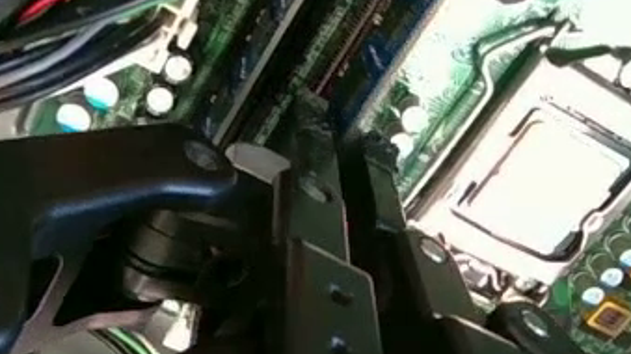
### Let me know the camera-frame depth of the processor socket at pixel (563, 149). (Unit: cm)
18.0 centimeters

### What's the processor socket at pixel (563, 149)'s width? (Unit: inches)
2.2 inches

